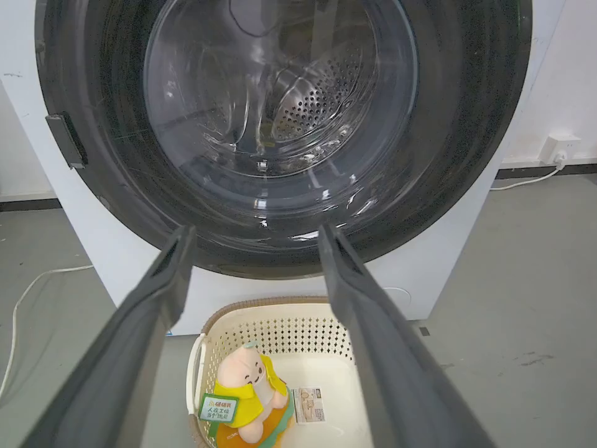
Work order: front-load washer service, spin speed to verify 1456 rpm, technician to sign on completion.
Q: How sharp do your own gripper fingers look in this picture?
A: Blurry and out of focus
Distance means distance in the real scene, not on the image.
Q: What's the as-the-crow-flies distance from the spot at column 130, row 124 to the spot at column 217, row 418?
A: 39.3cm
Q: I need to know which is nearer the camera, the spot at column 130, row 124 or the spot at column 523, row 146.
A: the spot at column 130, row 124
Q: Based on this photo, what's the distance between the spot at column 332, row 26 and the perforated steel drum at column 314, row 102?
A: 8.9cm
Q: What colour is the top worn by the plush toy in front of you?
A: Yellow
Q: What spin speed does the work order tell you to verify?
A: 1456 rpm
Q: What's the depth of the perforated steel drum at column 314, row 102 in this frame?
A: 39.4cm
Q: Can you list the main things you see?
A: Washing machine, laundry basket, plush toy, wall socket, white cables, gripper fingers
